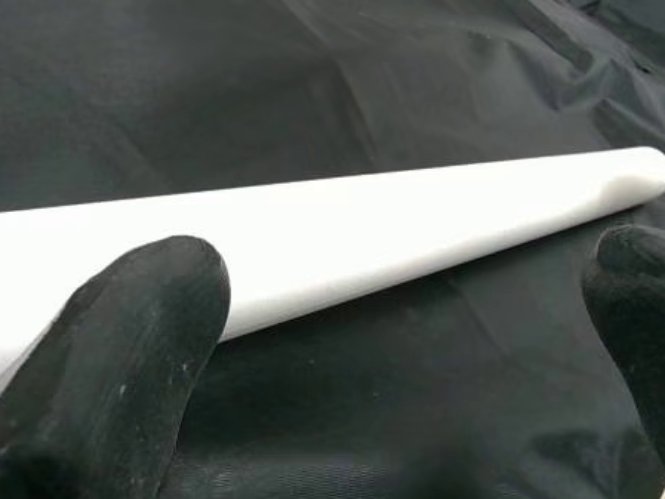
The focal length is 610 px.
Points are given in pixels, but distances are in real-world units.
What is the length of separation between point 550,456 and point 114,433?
11.4 centimetres

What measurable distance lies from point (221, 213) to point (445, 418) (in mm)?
70

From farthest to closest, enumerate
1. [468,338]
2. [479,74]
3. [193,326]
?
1. [479,74]
2. [468,338]
3. [193,326]

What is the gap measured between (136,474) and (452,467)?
0.08 m

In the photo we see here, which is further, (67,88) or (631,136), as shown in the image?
(631,136)

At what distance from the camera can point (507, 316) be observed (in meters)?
0.17

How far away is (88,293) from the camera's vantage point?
0.07 meters

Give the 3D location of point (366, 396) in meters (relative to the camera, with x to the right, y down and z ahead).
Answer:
(0.008, 0.033, 0.138)

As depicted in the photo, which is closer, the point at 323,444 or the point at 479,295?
the point at 323,444

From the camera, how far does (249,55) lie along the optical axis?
0.736 ft

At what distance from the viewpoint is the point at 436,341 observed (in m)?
0.16

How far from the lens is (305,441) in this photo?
12.5 centimetres

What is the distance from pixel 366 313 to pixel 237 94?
3.67 inches

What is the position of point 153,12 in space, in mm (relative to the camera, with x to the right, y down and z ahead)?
(-67, -89, 224)

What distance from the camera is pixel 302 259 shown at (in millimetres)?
129

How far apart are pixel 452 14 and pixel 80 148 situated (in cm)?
22.7

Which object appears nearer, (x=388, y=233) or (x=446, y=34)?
(x=388, y=233)

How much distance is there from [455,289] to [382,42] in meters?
0.15

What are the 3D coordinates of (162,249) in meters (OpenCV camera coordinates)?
(-0.024, 0.000, 0.087)

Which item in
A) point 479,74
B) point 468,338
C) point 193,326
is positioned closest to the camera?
point 193,326

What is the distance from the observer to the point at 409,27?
0.966ft

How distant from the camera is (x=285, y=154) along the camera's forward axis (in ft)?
0.62

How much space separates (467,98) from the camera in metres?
0.27
